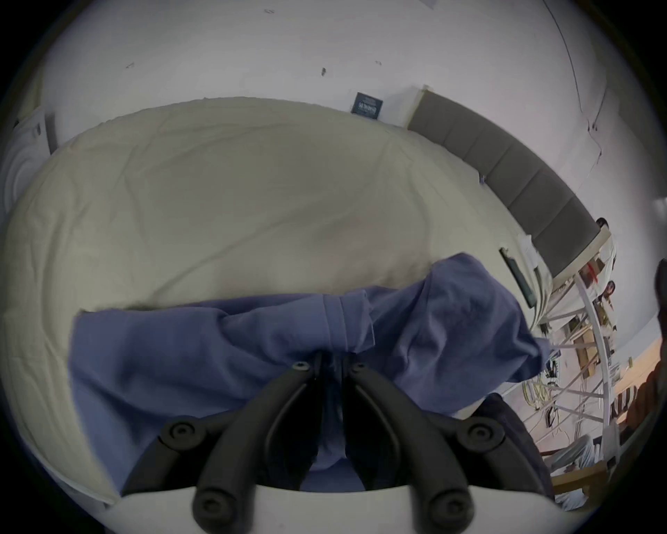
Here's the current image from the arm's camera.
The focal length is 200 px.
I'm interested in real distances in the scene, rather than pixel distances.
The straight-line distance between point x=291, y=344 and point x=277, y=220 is 125 millimeters.
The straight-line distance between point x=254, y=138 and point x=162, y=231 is 240 millimeters.
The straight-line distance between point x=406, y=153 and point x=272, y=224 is 523 millimeters.
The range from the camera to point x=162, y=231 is 135 millimeters.
